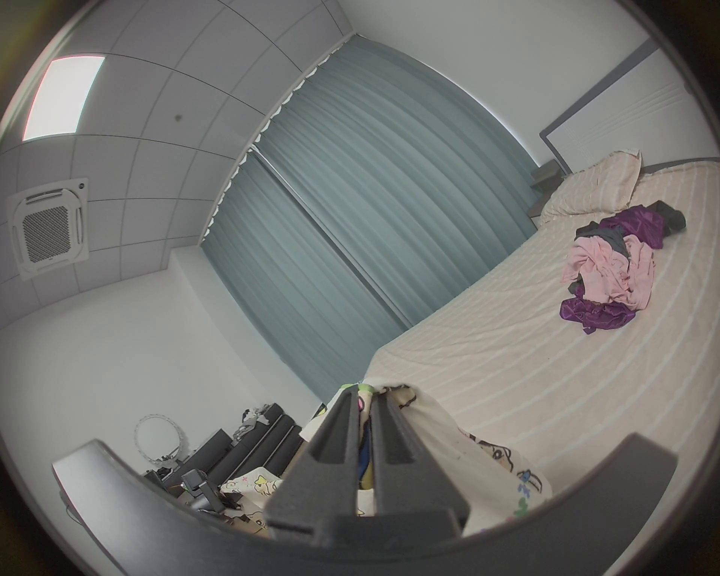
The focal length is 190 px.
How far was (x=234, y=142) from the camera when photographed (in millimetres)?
1561

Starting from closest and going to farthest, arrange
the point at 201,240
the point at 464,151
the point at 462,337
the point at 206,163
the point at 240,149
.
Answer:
the point at 462,337 < the point at 464,151 < the point at 206,163 < the point at 240,149 < the point at 201,240

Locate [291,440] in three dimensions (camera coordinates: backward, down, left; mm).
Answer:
(-1703, 1645, 734)

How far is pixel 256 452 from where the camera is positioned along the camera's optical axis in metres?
1.369

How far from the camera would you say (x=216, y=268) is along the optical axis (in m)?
2.336

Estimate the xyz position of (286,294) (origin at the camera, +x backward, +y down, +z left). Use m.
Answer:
(-2.031, 0.071, 0.789)

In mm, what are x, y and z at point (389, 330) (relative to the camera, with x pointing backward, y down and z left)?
(-1776, 400, -281)

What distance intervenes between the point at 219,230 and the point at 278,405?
2311 mm

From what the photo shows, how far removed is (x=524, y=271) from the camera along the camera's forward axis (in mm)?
768

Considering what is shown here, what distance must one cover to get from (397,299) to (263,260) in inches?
59.56

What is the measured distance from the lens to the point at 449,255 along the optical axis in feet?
4.794

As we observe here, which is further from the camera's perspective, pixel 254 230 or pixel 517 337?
pixel 254 230

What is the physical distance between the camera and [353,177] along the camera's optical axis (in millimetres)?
1529

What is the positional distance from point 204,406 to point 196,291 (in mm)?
1352

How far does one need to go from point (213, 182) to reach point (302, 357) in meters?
2.362

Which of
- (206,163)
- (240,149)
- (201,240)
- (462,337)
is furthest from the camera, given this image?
(201,240)

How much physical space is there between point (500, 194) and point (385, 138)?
103.8 centimetres

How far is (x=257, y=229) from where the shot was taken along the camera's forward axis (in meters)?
1.959

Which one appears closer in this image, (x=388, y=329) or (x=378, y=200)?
(x=378, y=200)

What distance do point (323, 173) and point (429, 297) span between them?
1.452m

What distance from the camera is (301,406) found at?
2.075 meters

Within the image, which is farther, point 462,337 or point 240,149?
point 240,149

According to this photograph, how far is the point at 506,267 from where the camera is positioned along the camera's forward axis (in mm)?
960
